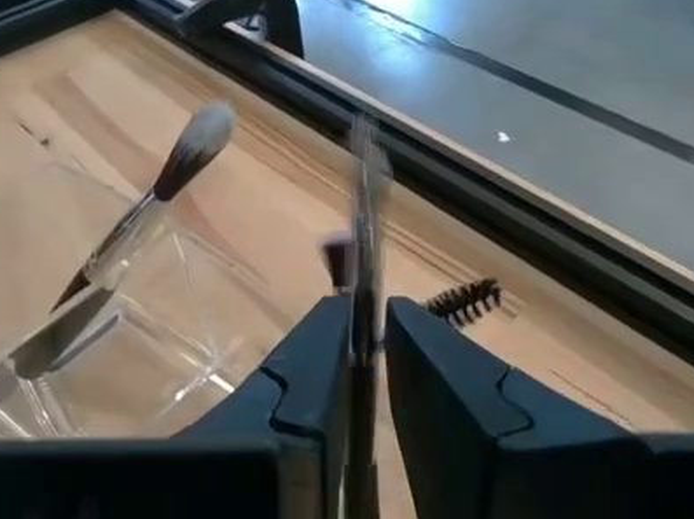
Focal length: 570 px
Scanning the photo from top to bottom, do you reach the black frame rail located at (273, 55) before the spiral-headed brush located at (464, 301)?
yes
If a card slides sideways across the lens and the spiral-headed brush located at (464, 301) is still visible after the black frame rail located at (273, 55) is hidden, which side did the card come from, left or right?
left
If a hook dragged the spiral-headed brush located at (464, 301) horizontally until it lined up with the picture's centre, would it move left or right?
left
